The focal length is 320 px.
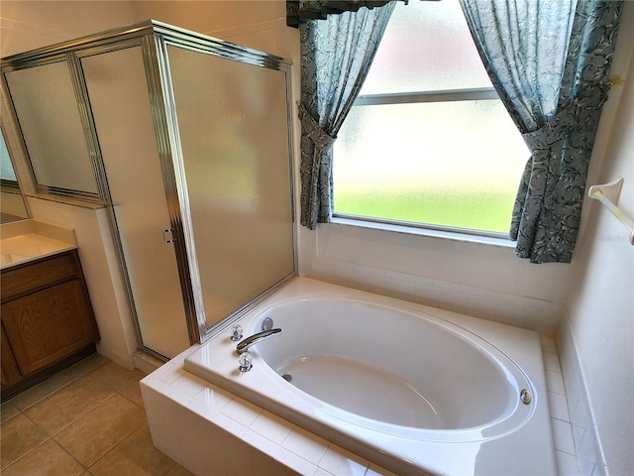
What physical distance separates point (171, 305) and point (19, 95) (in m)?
1.48

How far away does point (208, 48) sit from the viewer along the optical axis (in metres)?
1.38

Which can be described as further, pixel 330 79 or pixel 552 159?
pixel 330 79

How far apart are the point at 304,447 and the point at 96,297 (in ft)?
5.32

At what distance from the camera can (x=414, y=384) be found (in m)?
1.76

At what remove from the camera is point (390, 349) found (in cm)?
185

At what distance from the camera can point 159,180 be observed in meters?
1.41

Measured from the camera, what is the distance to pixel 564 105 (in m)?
1.28

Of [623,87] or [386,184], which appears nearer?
[623,87]

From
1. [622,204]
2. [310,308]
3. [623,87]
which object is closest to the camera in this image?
[622,204]

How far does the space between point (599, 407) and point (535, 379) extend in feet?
1.25

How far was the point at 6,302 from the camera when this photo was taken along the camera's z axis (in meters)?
1.66

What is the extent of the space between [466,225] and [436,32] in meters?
0.95

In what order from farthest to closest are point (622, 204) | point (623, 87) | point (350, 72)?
point (350, 72)
point (623, 87)
point (622, 204)

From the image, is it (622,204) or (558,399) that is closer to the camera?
(622,204)

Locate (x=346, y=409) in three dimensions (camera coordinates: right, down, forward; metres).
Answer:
(0.15, 0.86, 1.63)

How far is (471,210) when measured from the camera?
5.52 feet

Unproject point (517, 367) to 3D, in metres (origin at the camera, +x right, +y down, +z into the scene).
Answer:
(0.86, 0.55, 1.38)

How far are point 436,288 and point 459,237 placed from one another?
32cm

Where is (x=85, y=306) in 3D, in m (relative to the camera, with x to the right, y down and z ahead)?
(-1.44, 0.43, 2.01)

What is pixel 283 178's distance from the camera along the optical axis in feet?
6.52

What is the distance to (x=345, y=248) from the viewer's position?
6.70ft

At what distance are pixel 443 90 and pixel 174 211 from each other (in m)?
1.38
